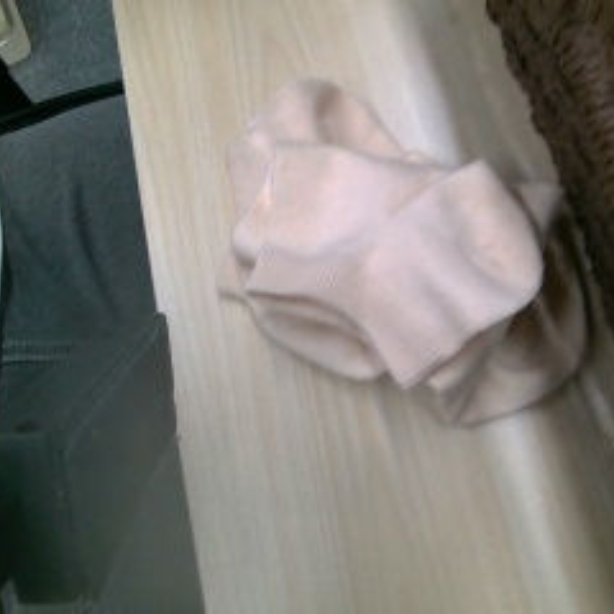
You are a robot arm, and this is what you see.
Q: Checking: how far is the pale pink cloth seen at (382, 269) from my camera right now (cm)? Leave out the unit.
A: 17
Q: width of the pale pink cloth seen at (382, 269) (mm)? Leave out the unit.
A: 80
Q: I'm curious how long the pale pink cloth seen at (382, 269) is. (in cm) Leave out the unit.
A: 15
